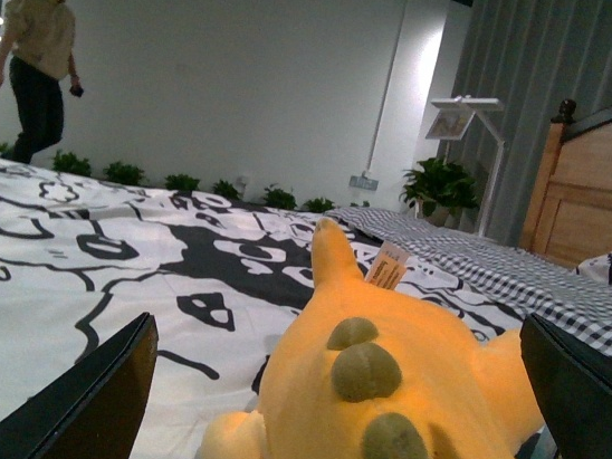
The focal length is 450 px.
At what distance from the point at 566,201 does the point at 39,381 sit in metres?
1.89

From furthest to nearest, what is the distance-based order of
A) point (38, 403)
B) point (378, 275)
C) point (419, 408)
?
point (378, 275), point (419, 408), point (38, 403)

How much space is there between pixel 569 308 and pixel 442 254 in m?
0.34

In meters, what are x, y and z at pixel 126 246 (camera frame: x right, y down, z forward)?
(-0.257, 0.024, 0.632)

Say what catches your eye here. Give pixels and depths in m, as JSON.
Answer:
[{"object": "plush toy", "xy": [311, 439], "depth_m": 0.149}, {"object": "wooden headboard", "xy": [601, 181], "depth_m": 1.615}]

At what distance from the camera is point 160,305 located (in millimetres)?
432

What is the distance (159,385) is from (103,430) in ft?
0.85

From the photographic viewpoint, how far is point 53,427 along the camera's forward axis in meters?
0.07

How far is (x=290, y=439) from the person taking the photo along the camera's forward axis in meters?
0.17

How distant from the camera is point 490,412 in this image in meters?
0.19

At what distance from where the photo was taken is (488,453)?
135 mm

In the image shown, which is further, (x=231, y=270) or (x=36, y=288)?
(x=231, y=270)

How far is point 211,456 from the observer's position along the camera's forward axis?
8.66 inches

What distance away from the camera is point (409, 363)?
0.15 m

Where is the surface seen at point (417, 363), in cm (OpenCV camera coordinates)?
(4.0, 4.8, 15.9)

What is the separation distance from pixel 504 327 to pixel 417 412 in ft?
1.78

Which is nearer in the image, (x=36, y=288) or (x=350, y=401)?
(x=350, y=401)

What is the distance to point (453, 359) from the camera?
7.82 inches
